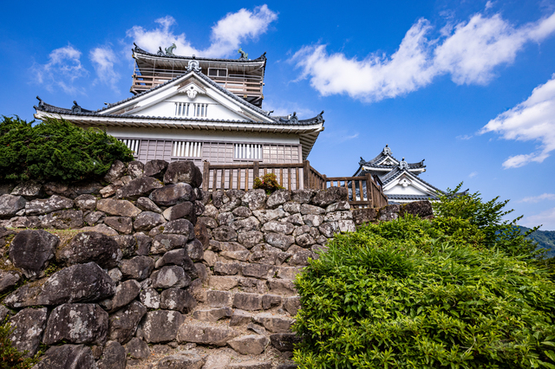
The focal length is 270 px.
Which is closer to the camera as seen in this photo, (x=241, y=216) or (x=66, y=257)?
(x=66, y=257)

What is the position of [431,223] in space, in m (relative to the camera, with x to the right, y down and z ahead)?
(2.80, 0.70, 5.01)

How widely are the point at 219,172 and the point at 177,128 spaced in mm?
2782

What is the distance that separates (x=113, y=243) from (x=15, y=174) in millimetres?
2189

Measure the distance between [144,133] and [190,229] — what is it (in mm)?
8261

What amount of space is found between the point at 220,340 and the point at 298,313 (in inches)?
78.1

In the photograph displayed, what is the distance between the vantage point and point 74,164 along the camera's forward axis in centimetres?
464

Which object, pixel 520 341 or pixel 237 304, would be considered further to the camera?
pixel 237 304

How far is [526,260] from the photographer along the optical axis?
149 inches

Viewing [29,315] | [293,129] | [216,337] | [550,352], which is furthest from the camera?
[293,129]

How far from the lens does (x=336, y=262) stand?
11.3 feet

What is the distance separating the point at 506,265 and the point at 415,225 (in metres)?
1.61

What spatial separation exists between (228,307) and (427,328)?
3.81 meters

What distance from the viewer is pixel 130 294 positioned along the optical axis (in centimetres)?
421

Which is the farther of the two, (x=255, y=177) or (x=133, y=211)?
(x=255, y=177)

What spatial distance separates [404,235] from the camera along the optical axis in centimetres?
456

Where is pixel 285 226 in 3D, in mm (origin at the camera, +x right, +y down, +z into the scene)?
(216, 1103, 7207)

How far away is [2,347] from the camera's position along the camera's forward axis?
113 inches

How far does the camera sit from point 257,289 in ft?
19.2

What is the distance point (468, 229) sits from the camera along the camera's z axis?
4.54 m

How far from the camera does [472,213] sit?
15.9ft

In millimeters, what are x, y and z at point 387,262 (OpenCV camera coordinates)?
(1254, 897, 3141)

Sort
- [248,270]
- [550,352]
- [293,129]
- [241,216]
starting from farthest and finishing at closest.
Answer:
[293,129], [241,216], [248,270], [550,352]
